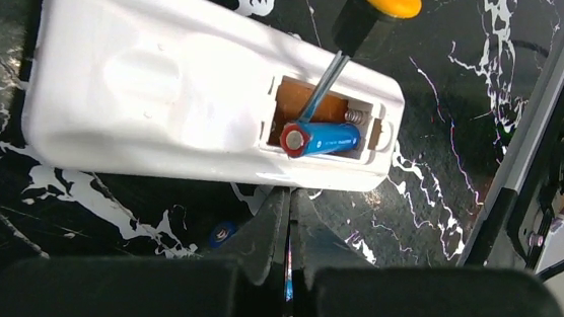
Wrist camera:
Q1. The blue battery at column 302, row 139 — how wide is it in reality?
A1. 1.0 centimeters

Q2. What's the distance from my viewpoint to the blue battery at column 302, row 139?
[a] 8.9 centimeters
[b] 12.7 centimeters
[c] 18.1 centimeters
[d] 25.7 centimeters
A2. b

